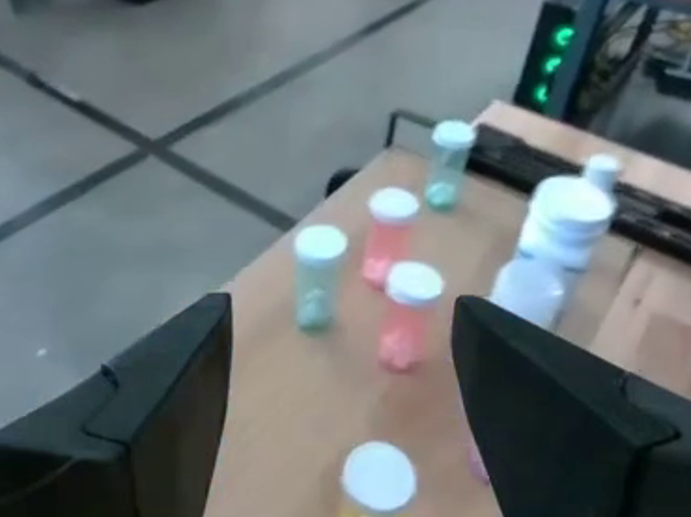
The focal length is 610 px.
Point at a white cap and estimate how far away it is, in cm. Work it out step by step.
Pixel: (380, 473)
Endpoints: (352, 451), (407, 505)
Size in the image = √((407 − 352)² + (505 − 451)²) = 77 px
Physical size ≈ 2.7 cm
Distance from the camera = focal length × physical size ÷ size in the image = 610 × 2.7 ÷ 77 = 21.4 cm
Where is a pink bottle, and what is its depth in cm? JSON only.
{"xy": [393, 202], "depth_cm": 35.0}
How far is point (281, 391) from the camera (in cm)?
31.8
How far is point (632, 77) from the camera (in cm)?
255.4
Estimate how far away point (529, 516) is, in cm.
8.0
